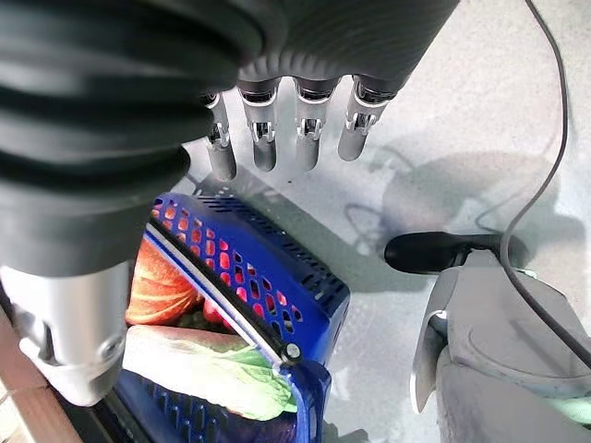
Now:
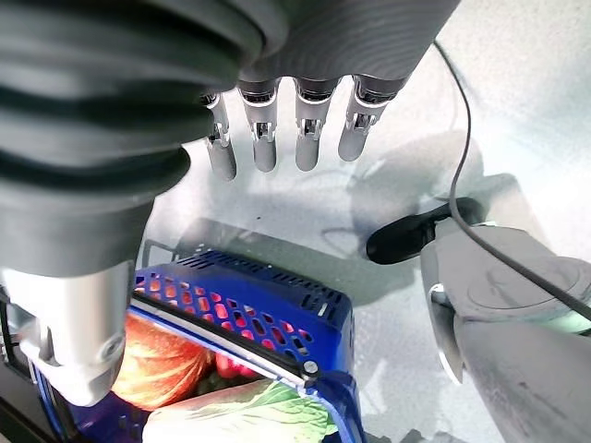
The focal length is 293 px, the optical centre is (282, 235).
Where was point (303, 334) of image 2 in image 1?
[294, 311]
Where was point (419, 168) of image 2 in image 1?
[476, 188]
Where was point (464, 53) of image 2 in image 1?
[578, 81]
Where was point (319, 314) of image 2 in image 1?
[316, 297]
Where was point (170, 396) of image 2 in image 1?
[153, 318]
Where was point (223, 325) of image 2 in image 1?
[221, 275]
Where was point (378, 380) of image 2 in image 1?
[347, 374]
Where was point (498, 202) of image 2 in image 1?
[546, 253]
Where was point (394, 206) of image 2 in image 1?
[434, 218]
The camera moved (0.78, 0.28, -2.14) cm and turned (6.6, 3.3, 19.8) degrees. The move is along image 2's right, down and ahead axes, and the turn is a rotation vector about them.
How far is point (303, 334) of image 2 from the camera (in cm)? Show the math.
Match in image 1: (294, 311)
Lens distortion: small
Without the rotation = (294, 311) rotated by (-6.6, -3.3, -19.8) degrees = (309, 341)
Shift in y = 341 − 334 = 7 px, too small to triangulate
Depth by eye ≈ 37.3 cm
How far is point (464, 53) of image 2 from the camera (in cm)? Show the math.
Match in image 1: (578, 81)
Lens distortion: small
Without the rotation = (578, 81) rotated by (-6.6, -3.3, -19.8) degrees = (473, 51)
Shift in x = 473 − 464 = 9 px, too small to triangulate
Depth by eye ≈ 50.4 cm
